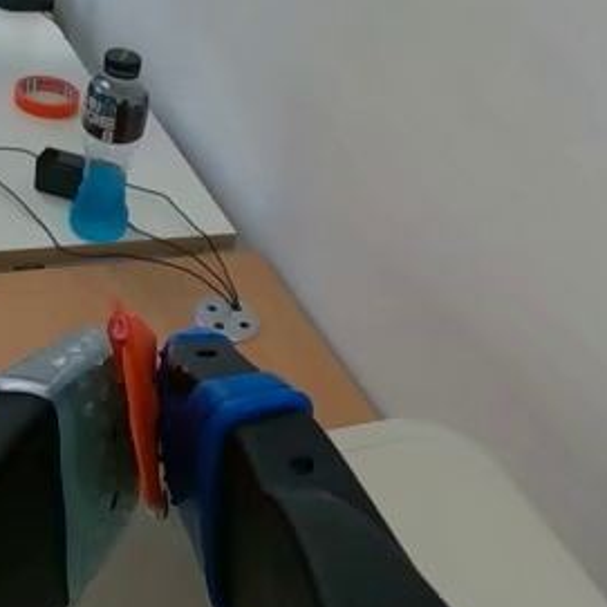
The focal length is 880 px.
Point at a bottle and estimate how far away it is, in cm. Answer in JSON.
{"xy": [117, 101], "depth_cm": 91.1}
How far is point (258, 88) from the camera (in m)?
1.045
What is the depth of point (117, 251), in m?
1.034
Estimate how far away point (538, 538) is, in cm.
55.7
